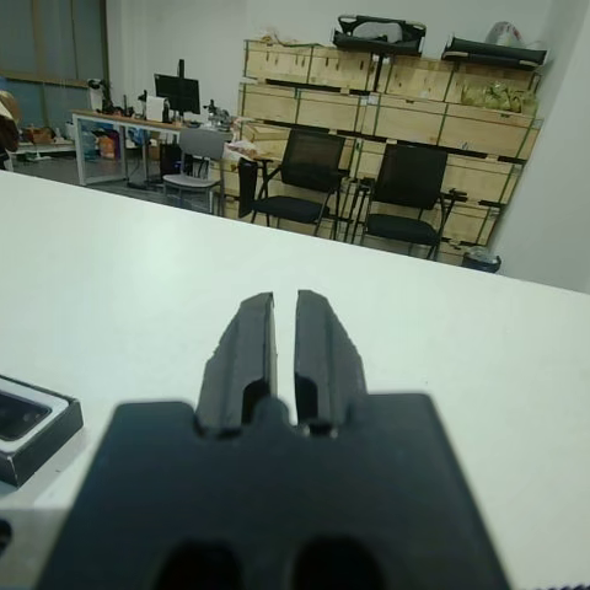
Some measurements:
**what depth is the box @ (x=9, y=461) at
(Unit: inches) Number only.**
7.2

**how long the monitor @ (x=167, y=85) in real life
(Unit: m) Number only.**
0.435

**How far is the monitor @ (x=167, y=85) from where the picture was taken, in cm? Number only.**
360.6

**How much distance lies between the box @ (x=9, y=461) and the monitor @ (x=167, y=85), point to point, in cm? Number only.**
427.6

